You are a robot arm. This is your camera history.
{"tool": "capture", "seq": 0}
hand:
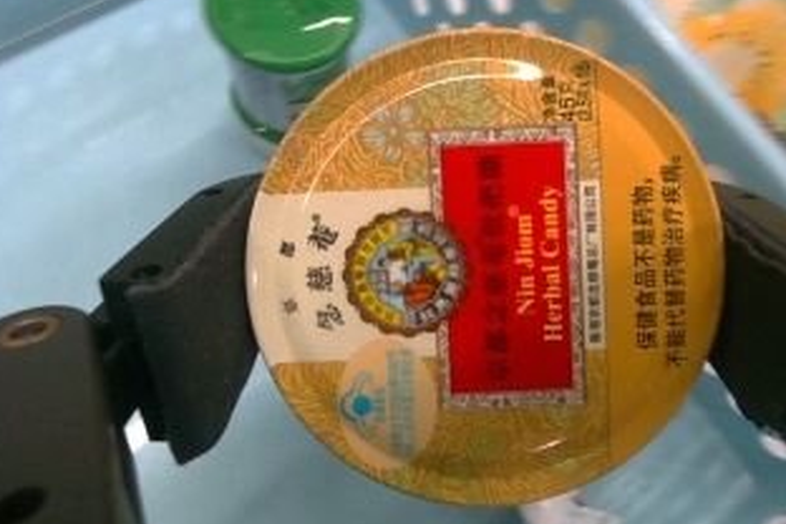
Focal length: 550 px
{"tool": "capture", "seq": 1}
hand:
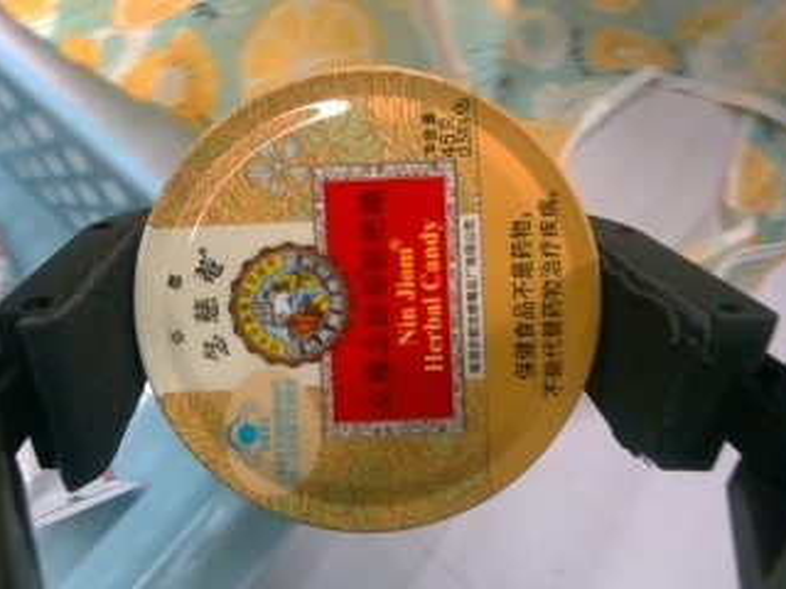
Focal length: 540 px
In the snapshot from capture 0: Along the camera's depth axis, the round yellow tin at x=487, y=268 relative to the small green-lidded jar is closer.
